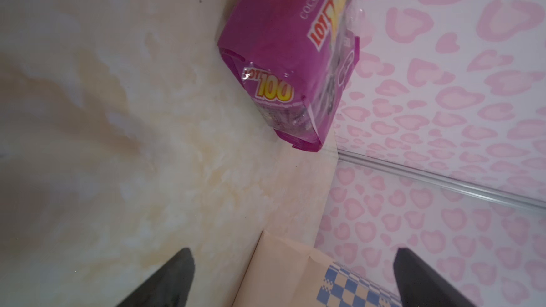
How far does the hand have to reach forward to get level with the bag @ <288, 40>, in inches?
3.5 in
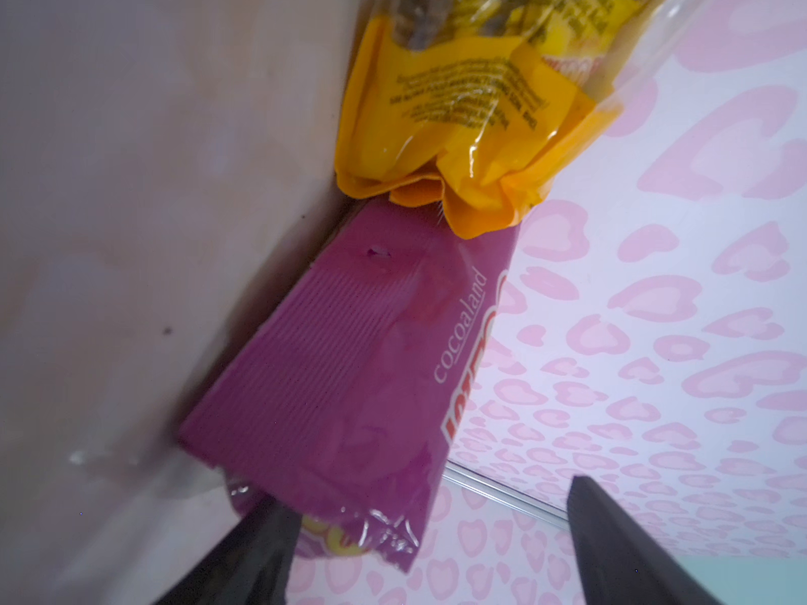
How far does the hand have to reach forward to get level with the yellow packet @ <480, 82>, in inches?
1.3 in
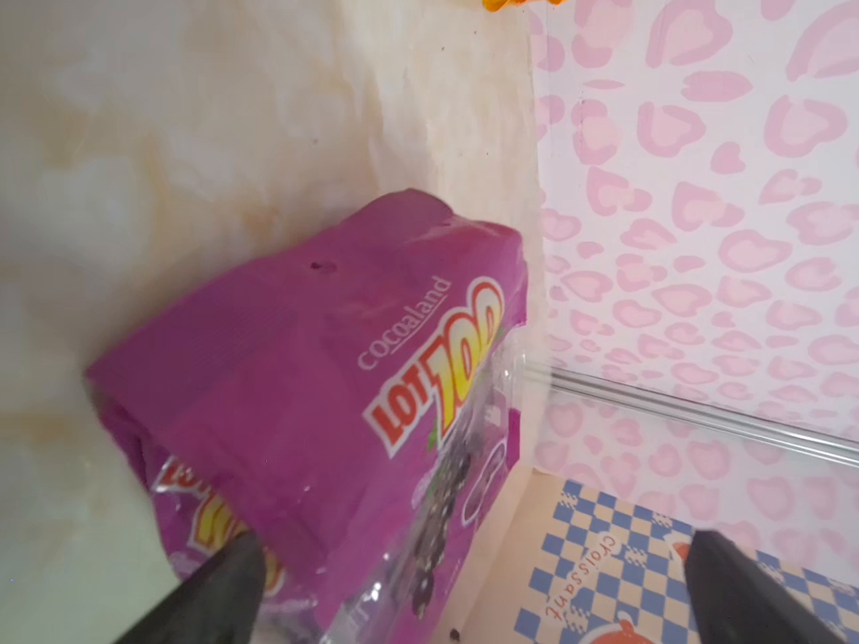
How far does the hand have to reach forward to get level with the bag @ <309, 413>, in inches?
0.8 in
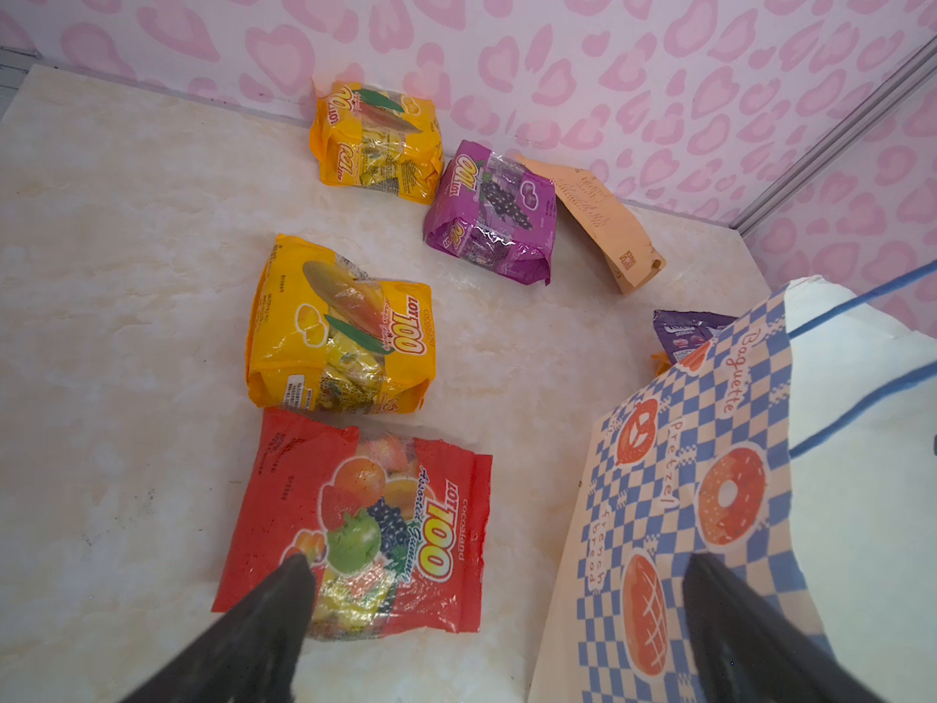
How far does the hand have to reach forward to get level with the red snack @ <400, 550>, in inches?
5.1 in
